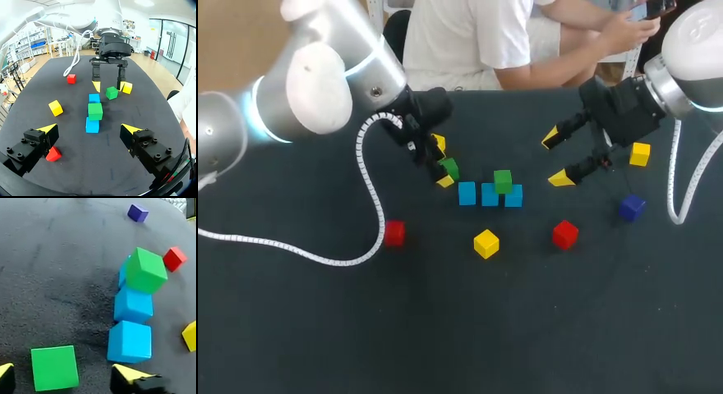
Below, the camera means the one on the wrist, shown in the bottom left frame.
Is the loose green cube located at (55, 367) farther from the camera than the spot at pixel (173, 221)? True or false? False.
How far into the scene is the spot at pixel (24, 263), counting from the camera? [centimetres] 16
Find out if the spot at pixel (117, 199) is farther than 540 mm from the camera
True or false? False.
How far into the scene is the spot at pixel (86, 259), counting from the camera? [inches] 8
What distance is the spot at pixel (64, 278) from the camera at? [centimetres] 17
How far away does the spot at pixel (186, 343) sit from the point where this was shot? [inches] 7
